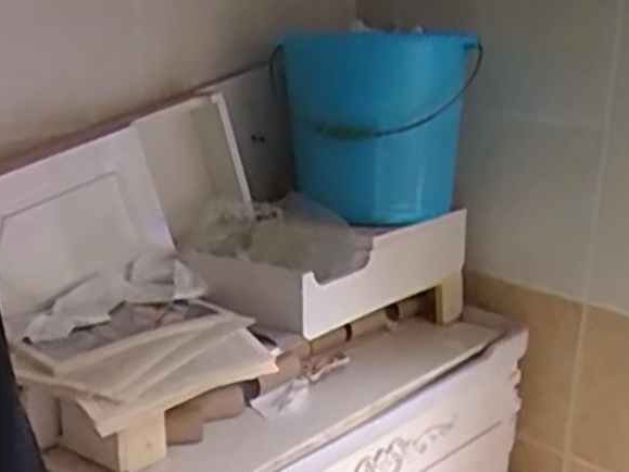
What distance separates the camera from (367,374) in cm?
126.0

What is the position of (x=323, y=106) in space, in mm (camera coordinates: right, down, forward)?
(14, -215, 1368)

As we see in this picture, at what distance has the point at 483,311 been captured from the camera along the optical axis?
1.514m

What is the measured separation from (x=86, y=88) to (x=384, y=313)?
0.638 metres

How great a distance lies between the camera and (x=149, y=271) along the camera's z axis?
4.019ft

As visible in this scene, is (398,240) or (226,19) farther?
(226,19)

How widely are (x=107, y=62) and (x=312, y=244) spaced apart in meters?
0.457

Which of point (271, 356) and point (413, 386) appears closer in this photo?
point (271, 356)

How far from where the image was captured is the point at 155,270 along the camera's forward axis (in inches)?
48.31

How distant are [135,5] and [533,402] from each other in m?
1.000

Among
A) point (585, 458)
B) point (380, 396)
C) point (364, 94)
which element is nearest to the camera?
point (380, 396)

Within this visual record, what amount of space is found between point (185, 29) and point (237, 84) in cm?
12.6

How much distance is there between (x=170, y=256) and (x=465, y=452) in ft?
2.000

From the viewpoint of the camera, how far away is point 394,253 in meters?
1.276

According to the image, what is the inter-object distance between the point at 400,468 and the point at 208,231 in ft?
1.585

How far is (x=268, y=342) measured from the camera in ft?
3.558

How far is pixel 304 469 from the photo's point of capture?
1.104 meters

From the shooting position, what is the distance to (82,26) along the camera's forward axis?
1338 mm

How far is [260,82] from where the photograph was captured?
1431 millimetres

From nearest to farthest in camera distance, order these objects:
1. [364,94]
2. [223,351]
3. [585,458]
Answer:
[223,351]
[364,94]
[585,458]

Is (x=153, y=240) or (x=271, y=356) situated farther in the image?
(x=153, y=240)

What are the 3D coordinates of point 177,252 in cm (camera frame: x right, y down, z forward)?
(-21.6, 2.7, 130.7)

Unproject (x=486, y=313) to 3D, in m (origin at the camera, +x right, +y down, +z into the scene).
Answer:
(0.315, 0.143, 1.513)
